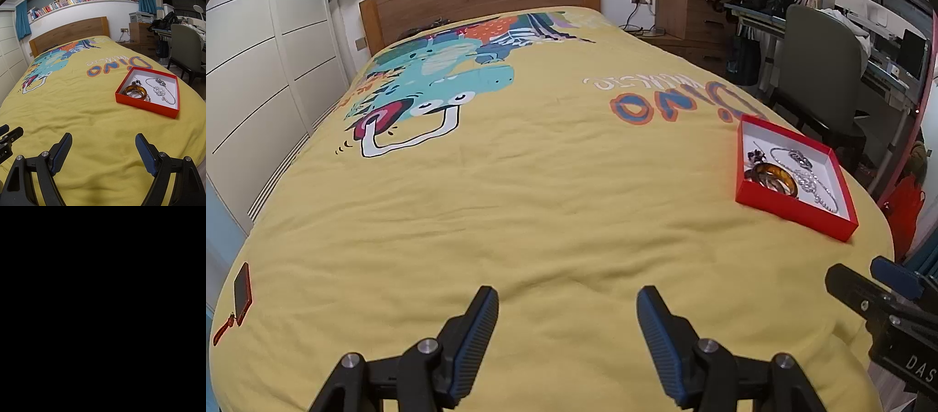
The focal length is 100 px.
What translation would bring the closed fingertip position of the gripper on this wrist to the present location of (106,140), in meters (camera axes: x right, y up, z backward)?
(0.006, -0.045, -0.094)

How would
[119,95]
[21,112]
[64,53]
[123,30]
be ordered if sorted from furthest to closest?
[123,30], [64,53], [21,112], [119,95]

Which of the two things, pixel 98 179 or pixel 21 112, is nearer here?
pixel 98 179

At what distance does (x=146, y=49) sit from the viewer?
1.52 meters

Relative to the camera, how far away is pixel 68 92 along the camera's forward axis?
0.40 m

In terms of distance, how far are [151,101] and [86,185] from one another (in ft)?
0.99

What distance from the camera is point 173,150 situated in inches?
6.50

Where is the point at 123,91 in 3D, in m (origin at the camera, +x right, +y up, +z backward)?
(0.072, 0.042, -0.344)

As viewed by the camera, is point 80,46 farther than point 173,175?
Yes

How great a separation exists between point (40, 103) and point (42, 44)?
1772mm

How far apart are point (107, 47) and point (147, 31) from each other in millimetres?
1049

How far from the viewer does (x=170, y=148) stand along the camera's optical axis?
171 millimetres

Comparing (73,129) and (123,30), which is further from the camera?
(123,30)

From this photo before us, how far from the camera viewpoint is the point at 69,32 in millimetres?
1387

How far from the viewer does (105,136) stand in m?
0.23

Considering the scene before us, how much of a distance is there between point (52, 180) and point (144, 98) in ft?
0.97

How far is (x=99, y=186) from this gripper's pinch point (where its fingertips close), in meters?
0.12

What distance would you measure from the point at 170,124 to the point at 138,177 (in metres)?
0.16

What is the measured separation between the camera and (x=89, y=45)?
1170 mm

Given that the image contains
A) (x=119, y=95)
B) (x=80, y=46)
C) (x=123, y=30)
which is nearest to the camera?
(x=119, y=95)

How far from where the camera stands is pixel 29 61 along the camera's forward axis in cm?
156.0

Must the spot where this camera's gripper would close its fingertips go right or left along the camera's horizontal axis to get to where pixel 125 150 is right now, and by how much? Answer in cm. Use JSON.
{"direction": "right", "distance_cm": 4.7}

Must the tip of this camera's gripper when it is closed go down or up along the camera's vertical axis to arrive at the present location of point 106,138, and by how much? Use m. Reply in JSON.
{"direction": "down", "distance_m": 0.041}

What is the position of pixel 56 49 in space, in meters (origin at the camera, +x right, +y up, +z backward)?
(-0.740, 0.870, -1.271)

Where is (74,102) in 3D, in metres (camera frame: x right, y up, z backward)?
(-0.104, 0.001, -0.342)

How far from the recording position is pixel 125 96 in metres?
0.29

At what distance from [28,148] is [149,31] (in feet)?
6.49
